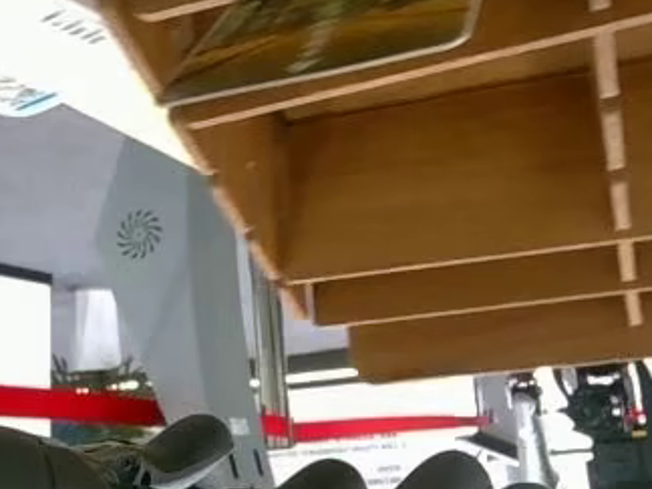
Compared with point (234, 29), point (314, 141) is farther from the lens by 10.9 cm.
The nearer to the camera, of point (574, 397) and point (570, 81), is point (570, 81).
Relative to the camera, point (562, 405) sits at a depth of 224.8 cm.
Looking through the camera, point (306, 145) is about 28.3 cm away.
